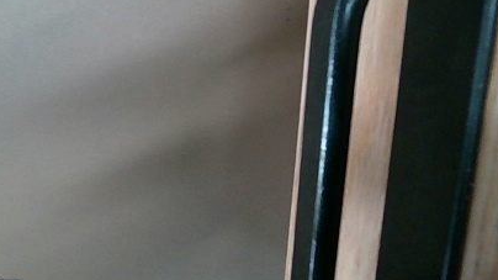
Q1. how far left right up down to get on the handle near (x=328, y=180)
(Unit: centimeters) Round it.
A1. right: 4cm, up: 5cm

